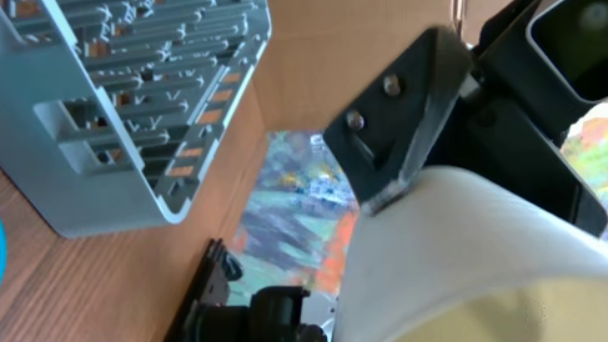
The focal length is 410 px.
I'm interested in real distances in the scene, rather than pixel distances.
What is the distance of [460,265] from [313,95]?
859mm

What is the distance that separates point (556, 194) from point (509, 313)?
0.309ft

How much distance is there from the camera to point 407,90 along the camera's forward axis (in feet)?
0.460

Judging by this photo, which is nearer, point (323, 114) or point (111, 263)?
point (111, 263)

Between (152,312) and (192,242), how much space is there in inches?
4.94

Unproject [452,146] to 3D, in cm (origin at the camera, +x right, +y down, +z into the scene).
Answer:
(6.7, -1.1, 18.0)

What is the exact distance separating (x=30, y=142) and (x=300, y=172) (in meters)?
0.751

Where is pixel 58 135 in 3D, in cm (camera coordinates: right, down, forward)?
(-17.3, -2.5, 29.8)

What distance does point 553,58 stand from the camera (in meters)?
0.156

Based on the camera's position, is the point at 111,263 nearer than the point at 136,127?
Yes

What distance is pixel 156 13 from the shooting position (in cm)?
51.8

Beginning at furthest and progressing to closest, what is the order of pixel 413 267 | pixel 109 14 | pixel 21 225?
pixel 109 14
pixel 21 225
pixel 413 267

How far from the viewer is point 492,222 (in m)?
0.074

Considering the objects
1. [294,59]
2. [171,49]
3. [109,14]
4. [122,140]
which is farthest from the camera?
[294,59]

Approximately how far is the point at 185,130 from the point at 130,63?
93 millimetres

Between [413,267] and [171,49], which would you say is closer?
[413,267]

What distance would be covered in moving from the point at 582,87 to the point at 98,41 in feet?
1.399

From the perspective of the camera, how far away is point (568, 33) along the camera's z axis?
0.486ft

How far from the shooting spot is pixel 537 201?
0.172 meters

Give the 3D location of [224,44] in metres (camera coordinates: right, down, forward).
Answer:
(-0.115, -0.184, 0.610)

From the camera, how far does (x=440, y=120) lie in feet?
0.415

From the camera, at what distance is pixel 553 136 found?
0.171m

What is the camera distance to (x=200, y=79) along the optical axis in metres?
0.530
